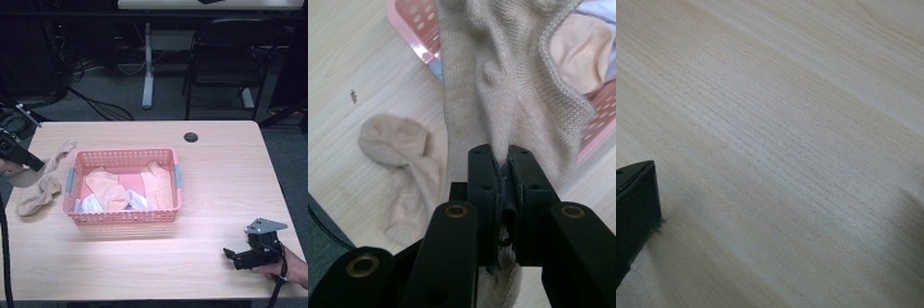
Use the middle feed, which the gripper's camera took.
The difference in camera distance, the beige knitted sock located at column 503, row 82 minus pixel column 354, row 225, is -20.6 cm.
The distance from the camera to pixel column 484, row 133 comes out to 13.6 cm.
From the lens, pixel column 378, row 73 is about 32.2 cm away.
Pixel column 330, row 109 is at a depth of 32.4 cm.
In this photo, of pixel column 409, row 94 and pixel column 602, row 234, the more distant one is pixel column 409, row 94.
